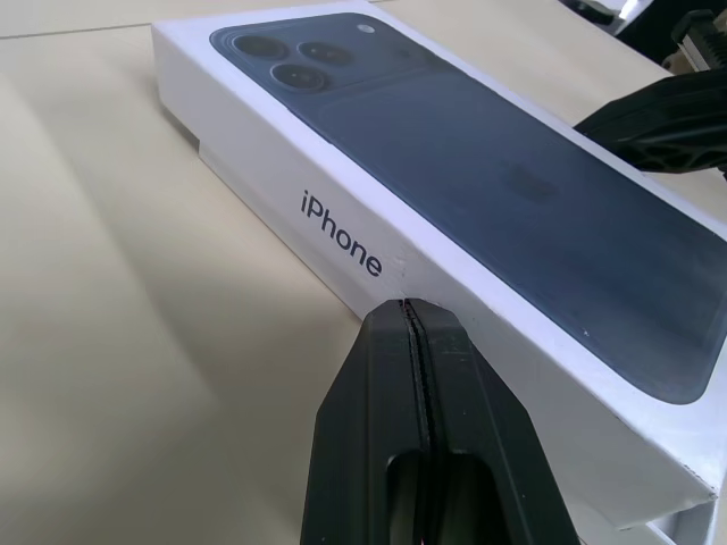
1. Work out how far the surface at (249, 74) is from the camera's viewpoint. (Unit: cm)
12.4 cm.
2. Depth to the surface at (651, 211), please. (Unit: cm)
13.1 cm.
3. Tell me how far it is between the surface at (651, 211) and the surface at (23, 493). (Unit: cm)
16.7 cm.
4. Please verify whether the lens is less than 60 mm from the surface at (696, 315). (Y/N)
N.
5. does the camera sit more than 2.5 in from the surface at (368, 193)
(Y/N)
Y.
